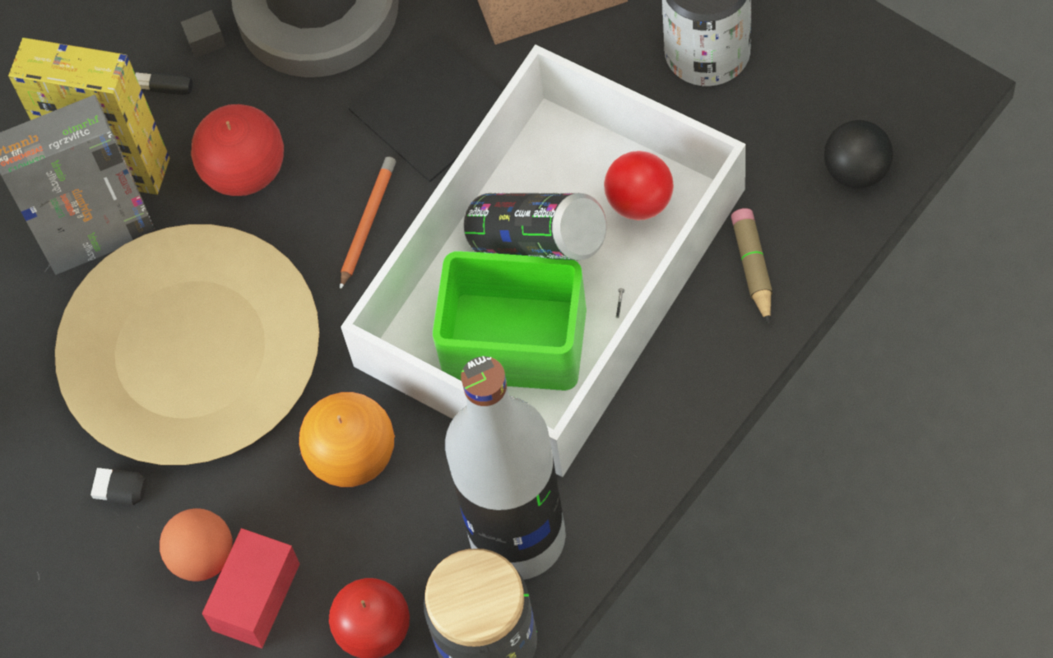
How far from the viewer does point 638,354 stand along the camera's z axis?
6.521ft

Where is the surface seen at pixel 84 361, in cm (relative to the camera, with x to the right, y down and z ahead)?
(-36.5, 2.7, 201.4)

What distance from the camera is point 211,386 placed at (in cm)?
200.4

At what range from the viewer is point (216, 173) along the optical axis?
2035mm

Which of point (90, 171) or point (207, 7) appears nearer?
point (90, 171)

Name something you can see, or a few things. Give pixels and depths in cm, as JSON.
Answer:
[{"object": "box", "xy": [72, 184], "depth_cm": 196.1}, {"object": "bottle", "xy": [505, 472], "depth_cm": 173.6}]

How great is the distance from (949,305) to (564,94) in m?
0.763

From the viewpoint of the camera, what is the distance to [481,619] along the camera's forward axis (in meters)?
1.785

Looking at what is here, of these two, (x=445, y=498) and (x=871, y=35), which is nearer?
(x=445, y=498)

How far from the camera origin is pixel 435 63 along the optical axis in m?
2.124

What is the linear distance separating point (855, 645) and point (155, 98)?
932 mm

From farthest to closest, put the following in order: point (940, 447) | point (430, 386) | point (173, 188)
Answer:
point (940, 447) > point (173, 188) > point (430, 386)

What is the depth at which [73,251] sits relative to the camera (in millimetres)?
2045

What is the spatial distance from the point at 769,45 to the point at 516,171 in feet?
0.816

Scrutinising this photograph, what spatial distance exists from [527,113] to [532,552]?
415 millimetres

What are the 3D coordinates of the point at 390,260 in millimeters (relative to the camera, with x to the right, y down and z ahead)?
(-109, -55, 1962)

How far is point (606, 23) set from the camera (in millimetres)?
2133

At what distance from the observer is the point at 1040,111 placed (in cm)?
277.6
